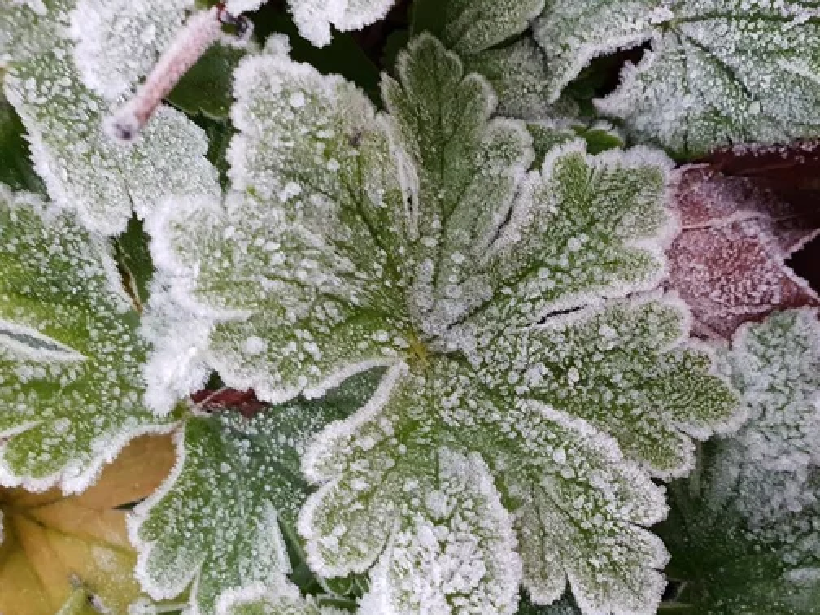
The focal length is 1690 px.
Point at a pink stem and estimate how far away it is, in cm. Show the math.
Position in the image: (166, 74)
Endpoints: (114, 137), (220, 7)
Span in pixels = √((220 - 114)² + (137 - 7)²) = 168 px
True span ≈ 2.2 cm
Distance = focal length × true span / span in pixels = 1690 × 2.2 / 168 = 22.1 cm
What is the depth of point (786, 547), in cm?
26.4
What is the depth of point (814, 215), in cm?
26.2
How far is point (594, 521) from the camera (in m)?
0.242
